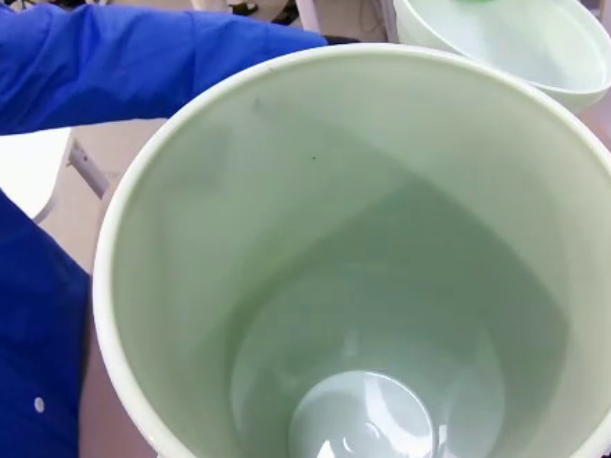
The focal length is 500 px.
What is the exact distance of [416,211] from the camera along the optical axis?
129 millimetres

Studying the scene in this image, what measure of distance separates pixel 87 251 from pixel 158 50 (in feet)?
5.652

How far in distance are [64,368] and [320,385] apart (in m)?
0.368

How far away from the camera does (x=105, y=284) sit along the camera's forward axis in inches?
3.04

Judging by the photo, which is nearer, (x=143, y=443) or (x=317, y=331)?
(x=317, y=331)

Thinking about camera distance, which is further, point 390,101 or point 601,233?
point 390,101

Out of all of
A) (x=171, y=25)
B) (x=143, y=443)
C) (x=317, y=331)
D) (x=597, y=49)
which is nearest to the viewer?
(x=317, y=331)

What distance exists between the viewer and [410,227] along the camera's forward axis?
0.133m

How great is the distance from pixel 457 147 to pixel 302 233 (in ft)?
0.157

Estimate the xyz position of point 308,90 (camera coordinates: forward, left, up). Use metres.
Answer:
(0.105, 0.000, 0.030)

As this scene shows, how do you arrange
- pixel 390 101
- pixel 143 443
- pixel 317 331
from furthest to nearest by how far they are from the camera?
1. pixel 143 443
2. pixel 317 331
3. pixel 390 101

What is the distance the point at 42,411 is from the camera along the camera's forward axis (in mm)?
385

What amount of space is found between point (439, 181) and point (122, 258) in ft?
0.248

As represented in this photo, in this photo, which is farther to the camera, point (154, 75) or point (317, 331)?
point (154, 75)

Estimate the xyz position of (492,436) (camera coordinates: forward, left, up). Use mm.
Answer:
(125, -51, -58)

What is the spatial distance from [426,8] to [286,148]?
16.8 cm

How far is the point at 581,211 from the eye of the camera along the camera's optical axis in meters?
0.089

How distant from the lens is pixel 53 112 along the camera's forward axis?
0.374 m

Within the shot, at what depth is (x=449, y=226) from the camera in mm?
126

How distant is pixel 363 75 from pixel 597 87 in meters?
0.159

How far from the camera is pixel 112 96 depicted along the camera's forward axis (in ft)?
1.243

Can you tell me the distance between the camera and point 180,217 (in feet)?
0.334

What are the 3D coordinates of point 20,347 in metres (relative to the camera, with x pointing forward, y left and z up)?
(0.382, 0.250, -0.103)
